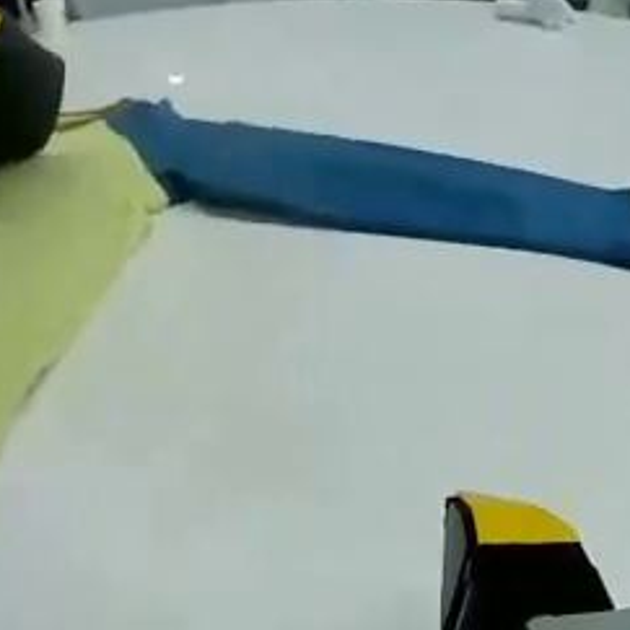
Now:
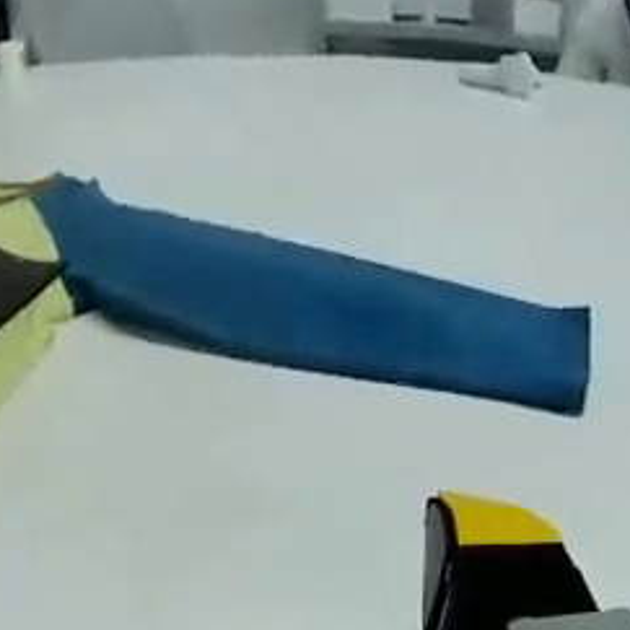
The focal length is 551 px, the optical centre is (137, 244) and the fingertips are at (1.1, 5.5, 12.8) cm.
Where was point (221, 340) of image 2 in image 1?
[313, 214]
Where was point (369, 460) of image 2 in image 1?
[446, 329]
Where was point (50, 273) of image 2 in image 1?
[138, 175]
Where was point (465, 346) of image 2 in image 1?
[535, 215]
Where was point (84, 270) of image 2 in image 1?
[174, 167]
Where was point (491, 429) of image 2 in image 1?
[565, 287]
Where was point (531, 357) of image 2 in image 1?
[597, 224]
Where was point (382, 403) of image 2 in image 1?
[462, 265]
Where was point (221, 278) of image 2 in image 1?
[303, 169]
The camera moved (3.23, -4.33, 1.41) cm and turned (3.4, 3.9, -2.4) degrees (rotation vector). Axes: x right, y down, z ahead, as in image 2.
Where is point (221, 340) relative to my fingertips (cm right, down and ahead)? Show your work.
Same point in image 1: (313, 214)
Lens distortion: small
Without the rotation = (313, 214) rotated by (-3.4, -3.9, 2.4) degrees = (273, 253)
Shift in y = 253 − 340 = -87 px
Pixels from centre = 253 − 244 = 9 px
Depth = (focal length × move down − pixels from centre × move ahead) / shift = (551 × (-4.33) − 9 × 1.41) / (-87) = (-2385.83 − 12.69) / (-87) = -2398.52 / (-87) = 27.6 cm
Right of the camera = (x − centre x) × depth / focal length = (221 − 137) × 27.6 / 551 = 4.2 cm
Down from the camera = (y − centre y) × depth / focal length = (340 − 244) × 27.6 / 551 = 4.8 cm
From the fingertips = (right, down, depth) − fingertips = (4.2, 4.8, 27.6) − (1.1, 5.5, 12.8) = (3.1, -0.7, 14.8) cm
Between the fingers? no
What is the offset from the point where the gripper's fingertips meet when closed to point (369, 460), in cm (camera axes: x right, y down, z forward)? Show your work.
Same point in image 1: (446, 329)
Lens distortion: too large to triangulate
Depth by eye ≈ 19.8 cm
Right of the camera ≈ 9.5 cm
Down from the camera ≈ 8.8 cm
From the fingertips = (right, down, depth) − fingertips = (9.5, 8.8, 19.8) − (1.1, 5.5, 12.8) = (8.4, 3.3, 7.0) cm
Between the fingers? no
